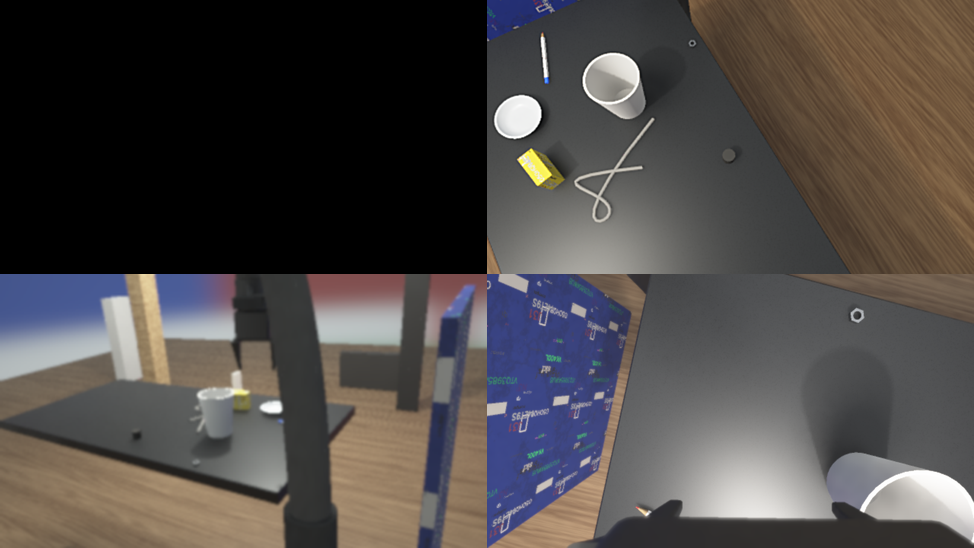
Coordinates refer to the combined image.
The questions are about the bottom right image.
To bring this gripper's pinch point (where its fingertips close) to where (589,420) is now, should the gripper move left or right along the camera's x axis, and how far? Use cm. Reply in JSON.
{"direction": "left", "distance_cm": 40.6}

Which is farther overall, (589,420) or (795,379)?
(589,420)

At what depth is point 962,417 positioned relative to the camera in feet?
1.074

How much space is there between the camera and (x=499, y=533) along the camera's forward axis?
1.894 ft

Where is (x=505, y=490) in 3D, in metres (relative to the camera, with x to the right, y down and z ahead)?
(-0.414, 0.144, 0.560)

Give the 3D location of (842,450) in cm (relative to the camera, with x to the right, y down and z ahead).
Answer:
(12.1, 4.2, 33.0)

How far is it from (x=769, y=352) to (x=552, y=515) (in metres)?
1.051

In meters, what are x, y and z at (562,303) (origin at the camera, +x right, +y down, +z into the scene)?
(-0.326, -0.209, 0.594)

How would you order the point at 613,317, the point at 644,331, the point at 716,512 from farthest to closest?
the point at 613,317, the point at 716,512, the point at 644,331

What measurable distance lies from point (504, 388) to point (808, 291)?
48.9 centimetres

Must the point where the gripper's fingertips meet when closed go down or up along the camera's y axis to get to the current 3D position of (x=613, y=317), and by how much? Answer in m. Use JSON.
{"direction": "up", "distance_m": 0.302}

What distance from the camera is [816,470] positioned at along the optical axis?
33.2 centimetres

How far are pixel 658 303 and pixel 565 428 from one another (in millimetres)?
548

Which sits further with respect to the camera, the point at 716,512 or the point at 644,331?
the point at 716,512

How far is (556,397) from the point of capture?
2.144 feet

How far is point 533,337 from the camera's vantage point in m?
0.533

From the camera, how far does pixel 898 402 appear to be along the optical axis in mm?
325

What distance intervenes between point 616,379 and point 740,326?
0.765m

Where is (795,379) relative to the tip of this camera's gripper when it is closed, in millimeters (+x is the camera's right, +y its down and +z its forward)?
(56, -78, 177)

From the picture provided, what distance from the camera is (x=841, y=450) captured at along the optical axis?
1.084 ft

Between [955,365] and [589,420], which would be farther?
[589,420]

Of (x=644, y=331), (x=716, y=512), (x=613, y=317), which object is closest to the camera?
(x=644, y=331)

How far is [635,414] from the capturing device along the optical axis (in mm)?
325

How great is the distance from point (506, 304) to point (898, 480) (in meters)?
0.571

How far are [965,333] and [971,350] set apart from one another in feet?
0.062

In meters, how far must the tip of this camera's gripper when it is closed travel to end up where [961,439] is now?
0.301

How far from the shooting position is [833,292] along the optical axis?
0.313 meters
